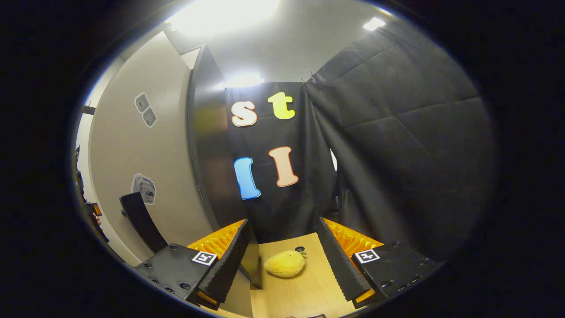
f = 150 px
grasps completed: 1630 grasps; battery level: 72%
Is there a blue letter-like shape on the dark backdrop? Yes, there is.
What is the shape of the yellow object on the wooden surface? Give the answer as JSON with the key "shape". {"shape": "oval"}
how far apart point [342, 149] and the spot near [285, 264] 802 mm.
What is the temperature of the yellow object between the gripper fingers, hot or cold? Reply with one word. Unknown
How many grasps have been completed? 1630 grasps have been completed.
